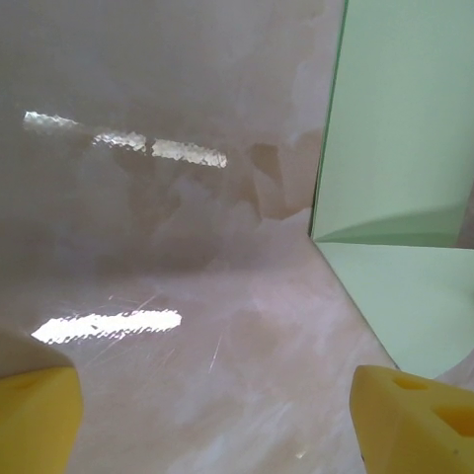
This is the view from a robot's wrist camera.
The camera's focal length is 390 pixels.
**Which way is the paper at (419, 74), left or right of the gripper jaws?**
right

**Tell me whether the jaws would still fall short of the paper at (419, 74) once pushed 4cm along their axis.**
yep

